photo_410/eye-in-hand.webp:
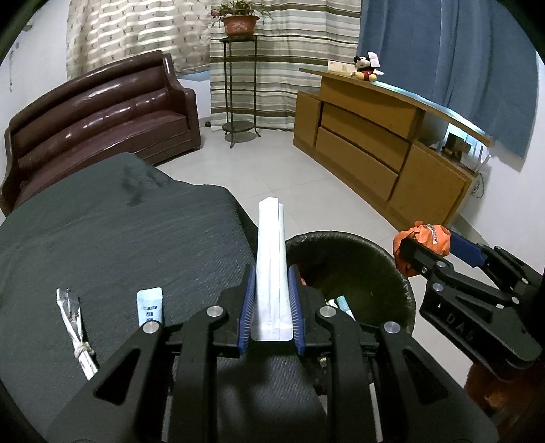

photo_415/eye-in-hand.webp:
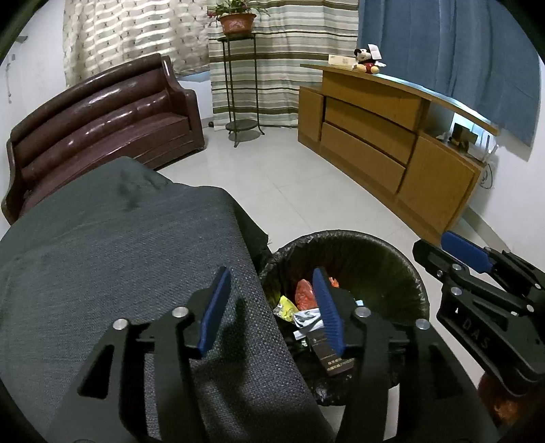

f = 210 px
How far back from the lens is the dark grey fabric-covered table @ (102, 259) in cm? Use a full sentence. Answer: The dark grey fabric-covered table @ (102, 259) lies at roughly 15.9 cm from the camera.
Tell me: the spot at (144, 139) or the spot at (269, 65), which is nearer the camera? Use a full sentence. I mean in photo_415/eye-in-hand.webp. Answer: Looking at the spot at (144, 139) and the spot at (269, 65), the camera sits closer to the spot at (144, 139).
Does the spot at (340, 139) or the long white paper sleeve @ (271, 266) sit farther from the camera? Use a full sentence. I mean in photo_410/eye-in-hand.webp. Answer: Of the spot at (340, 139) and the long white paper sleeve @ (271, 266), the more remote from the camera is the spot at (340, 139).
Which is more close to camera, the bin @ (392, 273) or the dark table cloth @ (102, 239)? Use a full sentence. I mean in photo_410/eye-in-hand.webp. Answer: Of the two, the bin @ (392, 273) and the dark table cloth @ (102, 239), the one nearest the camera is the dark table cloth.
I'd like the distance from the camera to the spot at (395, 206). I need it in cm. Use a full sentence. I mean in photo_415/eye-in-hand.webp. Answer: The range from the camera to the spot at (395, 206) is 100.5 cm.
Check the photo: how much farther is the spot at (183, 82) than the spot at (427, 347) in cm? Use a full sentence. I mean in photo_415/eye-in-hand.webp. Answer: The spot at (183, 82) is more remote from the camera than the spot at (427, 347) by 159.9 cm.
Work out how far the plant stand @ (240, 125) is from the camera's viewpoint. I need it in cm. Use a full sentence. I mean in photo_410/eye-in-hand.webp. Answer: Along the camera's viewing axis, the plant stand @ (240, 125) is 172.9 cm out.
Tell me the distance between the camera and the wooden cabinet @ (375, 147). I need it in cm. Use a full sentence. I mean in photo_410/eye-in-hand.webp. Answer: The depth of the wooden cabinet @ (375, 147) is 97.4 cm.
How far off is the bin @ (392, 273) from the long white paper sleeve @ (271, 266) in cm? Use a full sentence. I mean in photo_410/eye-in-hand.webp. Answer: The distance separating the long white paper sleeve @ (271, 266) and the bin @ (392, 273) is roughly 24.6 cm.
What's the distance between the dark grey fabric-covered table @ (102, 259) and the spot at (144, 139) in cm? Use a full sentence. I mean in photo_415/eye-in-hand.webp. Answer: The dark grey fabric-covered table @ (102, 259) and the spot at (144, 139) are 147.2 cm apart.
